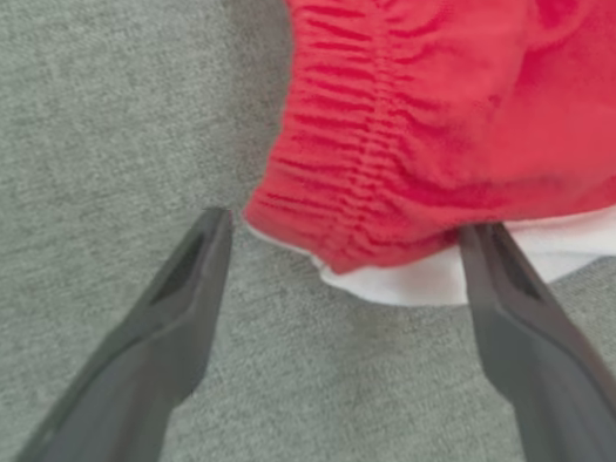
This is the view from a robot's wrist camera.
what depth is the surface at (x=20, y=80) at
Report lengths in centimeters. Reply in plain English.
Seen from the camera, the surface at (x=20, y=80) lies at a depth of 11 centimetres.

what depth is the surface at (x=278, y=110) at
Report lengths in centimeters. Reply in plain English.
Seen from the camera, the surface at (x=278, y=110) lies at a depth of 12 centimetres.

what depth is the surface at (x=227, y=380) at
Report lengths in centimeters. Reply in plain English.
Seen from the camera, the surface at (x=227, y=380) lies at a depth of 12 centimetres.

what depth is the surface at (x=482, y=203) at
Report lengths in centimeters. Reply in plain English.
Seen from the camera, the surface at (x=482, y=203) lies at a depth of 9 centimetres.

